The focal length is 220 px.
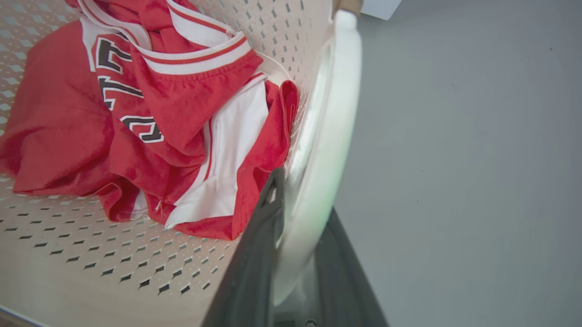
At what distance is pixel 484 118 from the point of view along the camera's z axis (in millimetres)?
344

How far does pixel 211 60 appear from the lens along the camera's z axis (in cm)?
19.1

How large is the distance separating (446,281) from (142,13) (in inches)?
20.41

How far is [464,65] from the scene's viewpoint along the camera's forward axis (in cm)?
35.8

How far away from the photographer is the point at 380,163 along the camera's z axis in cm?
33.3

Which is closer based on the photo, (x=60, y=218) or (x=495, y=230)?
(x=60, y=218)

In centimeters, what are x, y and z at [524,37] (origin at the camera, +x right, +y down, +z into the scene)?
(43.2, -22.6, 38.5)

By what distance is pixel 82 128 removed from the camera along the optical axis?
18.8 centimetres

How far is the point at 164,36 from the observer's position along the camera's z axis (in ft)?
0.698

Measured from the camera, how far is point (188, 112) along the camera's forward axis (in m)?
0.186

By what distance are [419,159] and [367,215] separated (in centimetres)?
11.5

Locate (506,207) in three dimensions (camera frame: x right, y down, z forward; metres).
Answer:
(0.335, 0.072, 0.332)

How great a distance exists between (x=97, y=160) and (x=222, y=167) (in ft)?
0.362

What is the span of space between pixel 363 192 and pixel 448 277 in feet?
0.602

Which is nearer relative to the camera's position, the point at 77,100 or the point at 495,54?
the point at 77,100

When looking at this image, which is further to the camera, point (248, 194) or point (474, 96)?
point (474, 96)

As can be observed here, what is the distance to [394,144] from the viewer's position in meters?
0.333

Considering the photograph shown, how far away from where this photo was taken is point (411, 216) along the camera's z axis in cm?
33.3

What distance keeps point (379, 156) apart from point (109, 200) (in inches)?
12.98

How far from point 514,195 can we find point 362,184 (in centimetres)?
24.0

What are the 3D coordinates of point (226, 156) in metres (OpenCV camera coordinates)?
(-0.058, -0.004, 0.208)
